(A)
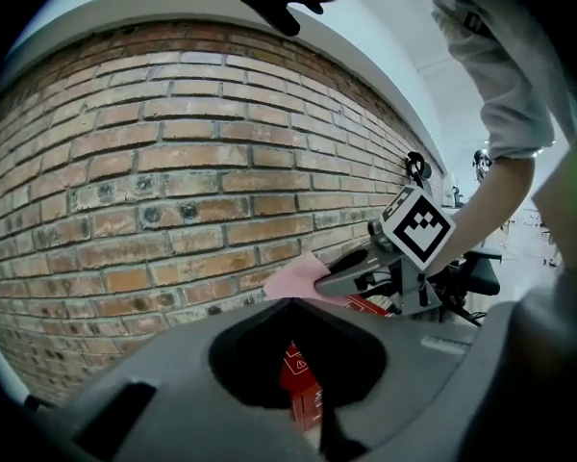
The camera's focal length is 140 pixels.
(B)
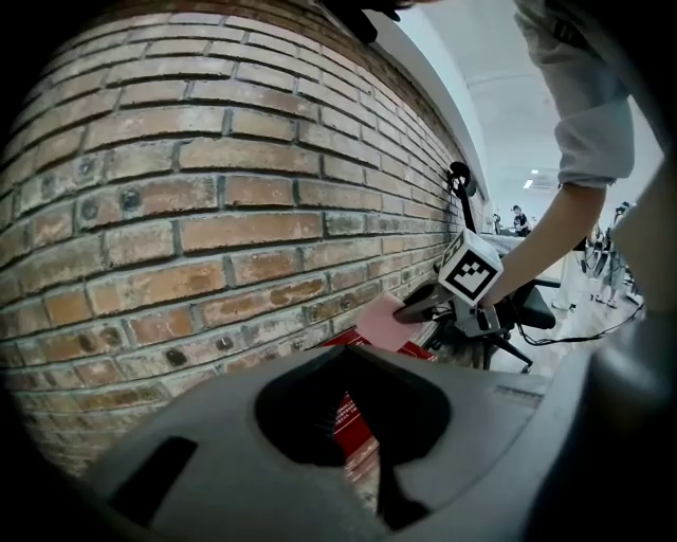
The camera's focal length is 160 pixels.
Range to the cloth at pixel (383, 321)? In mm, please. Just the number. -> 304
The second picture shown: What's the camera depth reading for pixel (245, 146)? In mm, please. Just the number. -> 188
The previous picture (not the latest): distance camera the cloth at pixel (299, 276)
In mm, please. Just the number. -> 215
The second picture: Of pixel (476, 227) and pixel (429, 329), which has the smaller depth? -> pixel (476, 227)
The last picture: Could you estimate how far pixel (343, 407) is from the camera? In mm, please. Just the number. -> 193
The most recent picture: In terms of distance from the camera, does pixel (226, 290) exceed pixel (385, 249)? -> No.
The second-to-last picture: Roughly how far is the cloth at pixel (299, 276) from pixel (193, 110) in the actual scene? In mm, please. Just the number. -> 404
